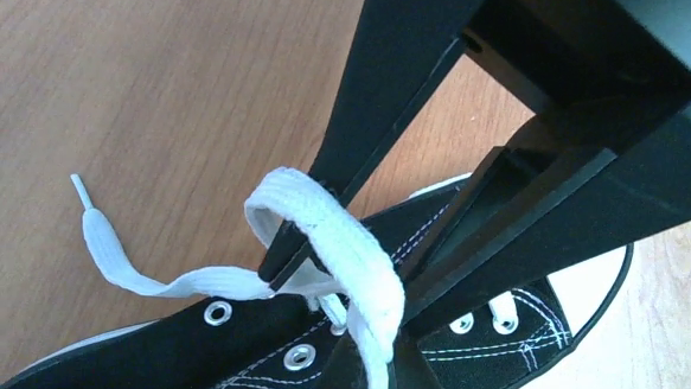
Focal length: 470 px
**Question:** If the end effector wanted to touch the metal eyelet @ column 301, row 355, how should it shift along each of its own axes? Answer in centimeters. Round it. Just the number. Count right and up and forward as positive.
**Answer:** (-2, -3, 3)

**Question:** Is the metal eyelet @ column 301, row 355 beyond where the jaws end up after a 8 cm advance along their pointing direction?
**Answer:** No

